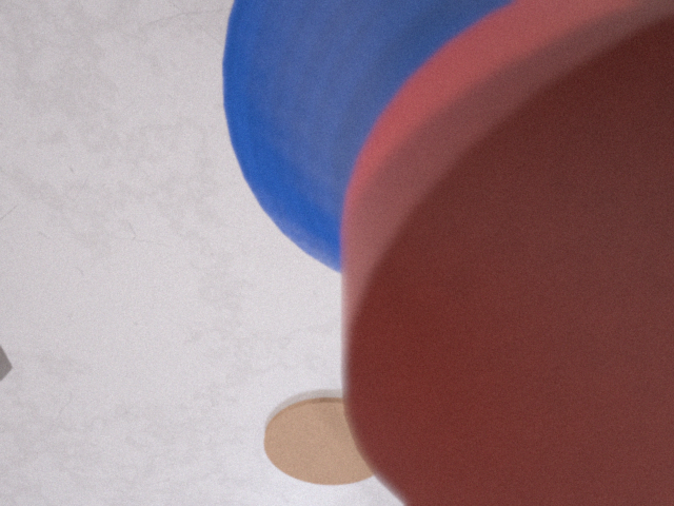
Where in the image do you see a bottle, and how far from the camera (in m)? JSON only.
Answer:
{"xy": [479, 231], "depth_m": 0.014}

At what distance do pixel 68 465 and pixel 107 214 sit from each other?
0.706 feet

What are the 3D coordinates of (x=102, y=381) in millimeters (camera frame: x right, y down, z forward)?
(-143, 78, 257)

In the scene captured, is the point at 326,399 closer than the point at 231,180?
No

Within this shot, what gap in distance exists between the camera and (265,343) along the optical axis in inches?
9.44

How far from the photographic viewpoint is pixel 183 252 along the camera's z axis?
0.21 metres

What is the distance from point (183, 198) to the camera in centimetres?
19.5

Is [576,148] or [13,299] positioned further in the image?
[13,299]

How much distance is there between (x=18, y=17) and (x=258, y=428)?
0.25 meters

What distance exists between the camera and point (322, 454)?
28.6cm

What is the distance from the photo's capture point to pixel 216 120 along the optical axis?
176 mm

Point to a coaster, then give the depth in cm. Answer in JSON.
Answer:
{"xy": [315, 443], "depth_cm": 27.9}

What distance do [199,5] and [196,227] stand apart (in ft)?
0.30

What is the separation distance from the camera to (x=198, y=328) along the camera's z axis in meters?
0.23

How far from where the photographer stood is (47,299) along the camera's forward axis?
0.23m

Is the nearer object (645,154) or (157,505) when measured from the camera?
(645,154)

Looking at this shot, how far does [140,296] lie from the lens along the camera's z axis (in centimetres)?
22.4

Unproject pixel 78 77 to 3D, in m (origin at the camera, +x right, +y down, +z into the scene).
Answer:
(-0.103, -0.070, 0.168)

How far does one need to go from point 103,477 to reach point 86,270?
0.19 m
